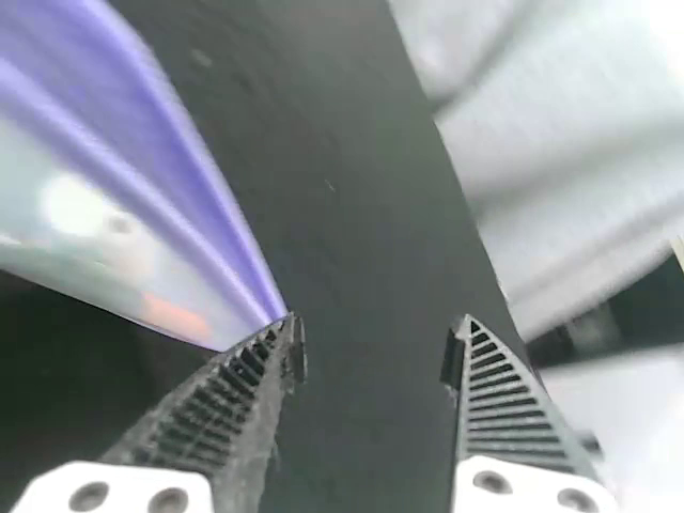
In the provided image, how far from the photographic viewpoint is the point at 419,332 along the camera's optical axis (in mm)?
440

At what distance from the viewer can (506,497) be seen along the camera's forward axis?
0.072 m

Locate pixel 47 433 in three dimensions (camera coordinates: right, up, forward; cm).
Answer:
(-14.1, -8.9, 23.6)

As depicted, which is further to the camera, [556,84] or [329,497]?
[556,84]

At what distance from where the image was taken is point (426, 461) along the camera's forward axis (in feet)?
1.268

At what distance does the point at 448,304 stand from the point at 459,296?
23 millimetres

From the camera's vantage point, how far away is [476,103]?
828 millimetres

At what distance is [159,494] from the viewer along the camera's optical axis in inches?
2.87

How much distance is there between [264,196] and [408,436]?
223 mm

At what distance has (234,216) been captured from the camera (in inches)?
13.95

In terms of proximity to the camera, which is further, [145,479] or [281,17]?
[281,17]

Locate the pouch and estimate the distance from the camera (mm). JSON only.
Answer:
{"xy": [108, 214], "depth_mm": 291}

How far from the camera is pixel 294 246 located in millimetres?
384

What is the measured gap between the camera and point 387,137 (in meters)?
0.532

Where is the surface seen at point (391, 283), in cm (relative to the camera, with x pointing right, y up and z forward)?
(5.1, -3.0, 44.2)

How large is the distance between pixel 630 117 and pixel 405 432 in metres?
0.662

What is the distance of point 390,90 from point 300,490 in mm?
444

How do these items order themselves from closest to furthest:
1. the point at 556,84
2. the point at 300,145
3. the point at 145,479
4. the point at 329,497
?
the point at 145,479 < the point at 329,497 < the point at 300,145 < the point at 556,84
